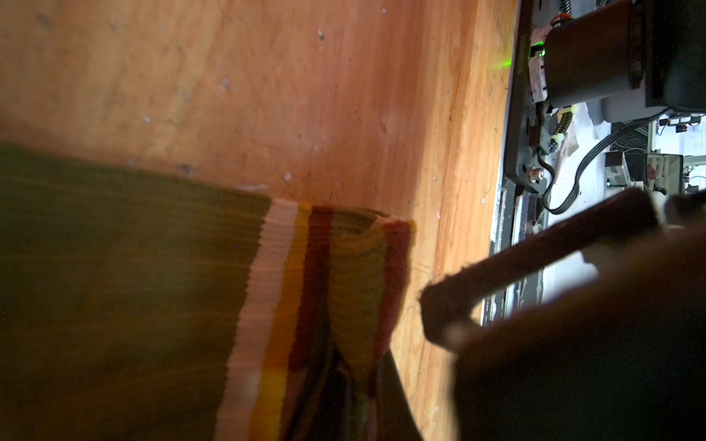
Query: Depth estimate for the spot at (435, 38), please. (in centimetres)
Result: Approximately 13.5 cm
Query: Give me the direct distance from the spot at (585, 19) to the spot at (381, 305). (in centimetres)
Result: Approximately 25.3 cm
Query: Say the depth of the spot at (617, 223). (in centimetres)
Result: Approximately 7.4 cm
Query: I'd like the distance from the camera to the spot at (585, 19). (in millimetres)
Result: Approximately 184 mm
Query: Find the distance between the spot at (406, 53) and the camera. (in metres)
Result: Approximately 0.121 m
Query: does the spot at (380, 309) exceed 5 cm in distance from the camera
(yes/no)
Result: Yes
